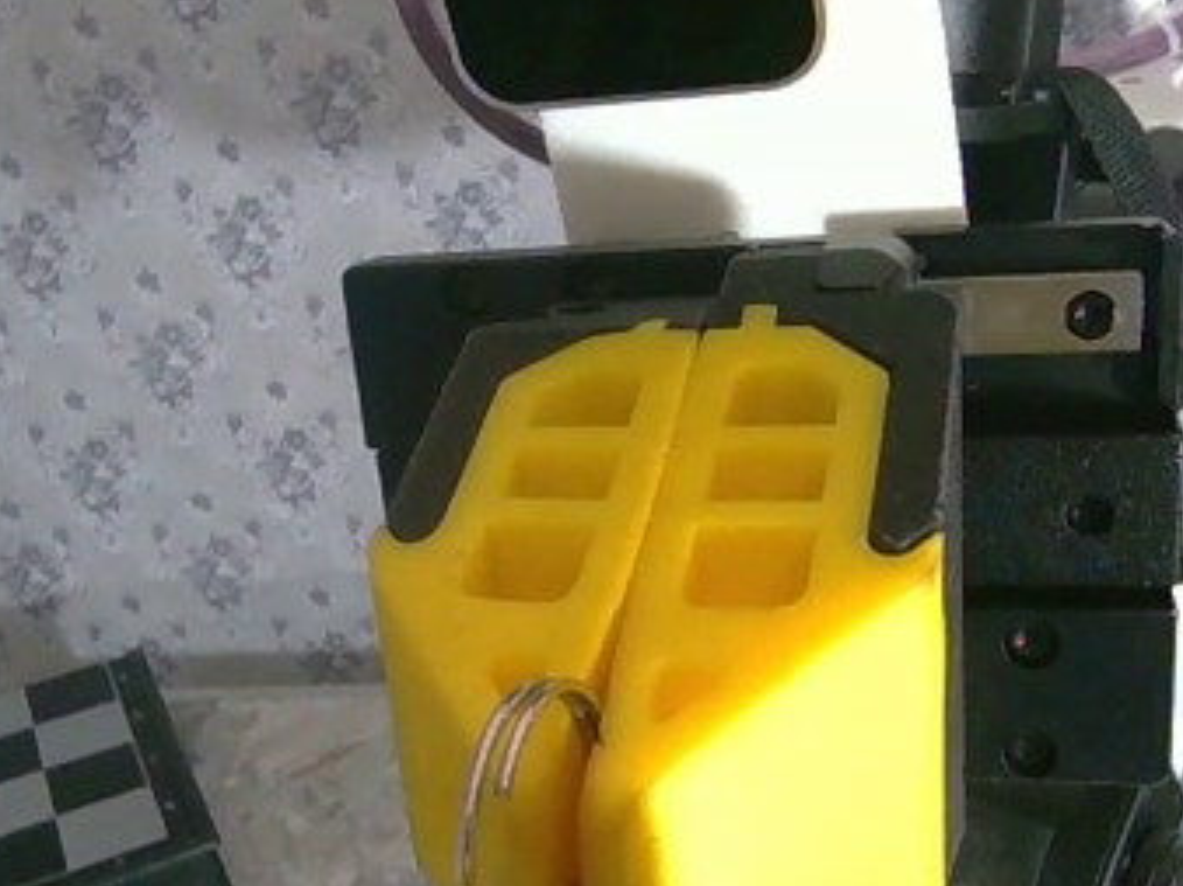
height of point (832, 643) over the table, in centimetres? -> 35 cm
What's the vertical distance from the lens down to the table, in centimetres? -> 41 cm
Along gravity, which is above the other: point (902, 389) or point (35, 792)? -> point (902, 389)
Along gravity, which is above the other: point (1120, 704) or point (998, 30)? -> point (998, 30)
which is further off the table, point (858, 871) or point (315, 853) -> point (858, 871)
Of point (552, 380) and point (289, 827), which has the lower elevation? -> point (289, 827)
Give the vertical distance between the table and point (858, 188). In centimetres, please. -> 36 cm
